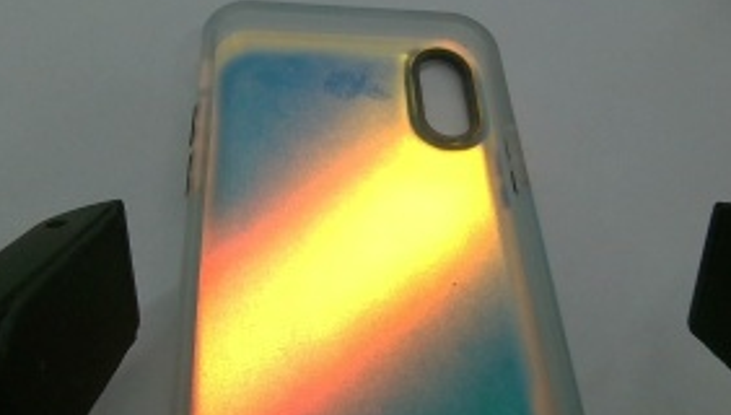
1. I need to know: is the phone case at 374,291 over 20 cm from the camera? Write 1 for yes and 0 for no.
0
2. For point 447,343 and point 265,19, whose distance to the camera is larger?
Point 265,19
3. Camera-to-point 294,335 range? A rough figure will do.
11 cm
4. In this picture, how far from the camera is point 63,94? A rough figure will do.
13 cm
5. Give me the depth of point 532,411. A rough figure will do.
11 cm
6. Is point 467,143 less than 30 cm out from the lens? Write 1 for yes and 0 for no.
1
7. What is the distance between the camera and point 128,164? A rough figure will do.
12 cm
